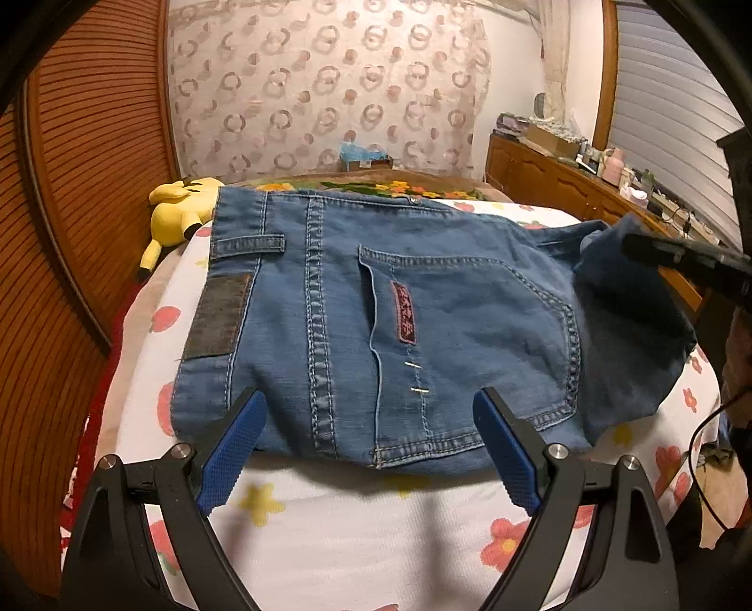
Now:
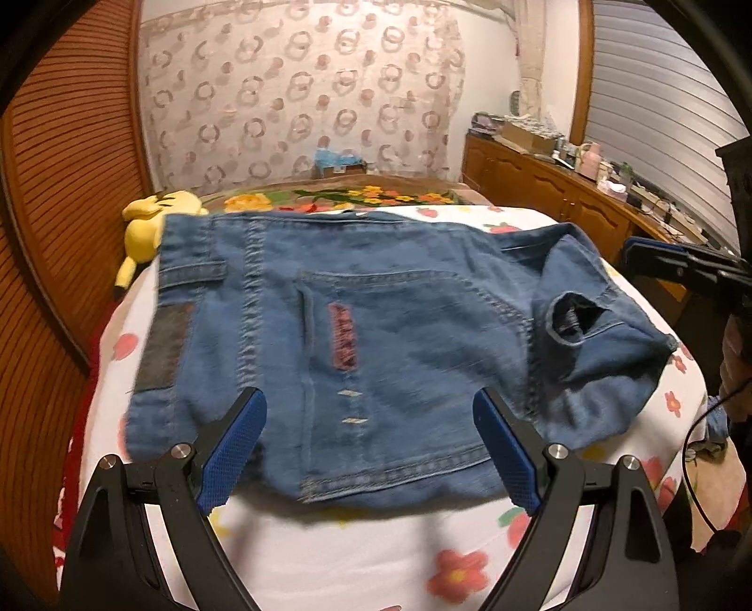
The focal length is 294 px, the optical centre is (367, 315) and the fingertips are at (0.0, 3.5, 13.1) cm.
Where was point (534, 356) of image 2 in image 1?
[575, 340]
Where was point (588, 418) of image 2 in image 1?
[621, 396]
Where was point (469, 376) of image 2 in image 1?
[518, 355]
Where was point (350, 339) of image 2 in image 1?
[410, 315]
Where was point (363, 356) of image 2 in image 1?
[420, 333]
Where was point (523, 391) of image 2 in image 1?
[565, 371]
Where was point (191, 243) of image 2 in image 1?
[247, 215]
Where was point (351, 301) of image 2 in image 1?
[407, 280]
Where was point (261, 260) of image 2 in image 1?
[320, 236]
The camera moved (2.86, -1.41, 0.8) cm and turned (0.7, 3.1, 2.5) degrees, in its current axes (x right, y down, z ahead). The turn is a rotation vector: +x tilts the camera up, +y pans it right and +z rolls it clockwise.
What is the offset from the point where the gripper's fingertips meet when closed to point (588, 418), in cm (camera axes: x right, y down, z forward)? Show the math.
Same point in image 1: (621, 396)
Lens distortion: too large to triangulate
Depth ≈ 14.2 cm
Right of the camera ≈ 14.4 cm
Down from the camera ≈ 6.7 cm
From the fingertips = (right, down, depth) - fingertips = (14.4, 6.7, 14.2) - (0.0, 3.5, 13.1) = (14.4, 3.2, 1.1) cm
Would the fingertips close on that exact spot? no
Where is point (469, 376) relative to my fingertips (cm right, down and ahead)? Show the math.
Same point in image 1: (518, 355)
Lens distortion: too large to triangulate
Depth ≈ 18.0 cm
Right of the camera ≈ 6.6 cm
Down from the camera ≈ 4.0 cm
From the fingertips = (right, down, depth) - fingertips = (6.6, 4.0, 18.0) - (0.0, 3.5, 13.1) = (6.6, 0.5, 4.9) cm
Would the fingertips close on that exact spot? no
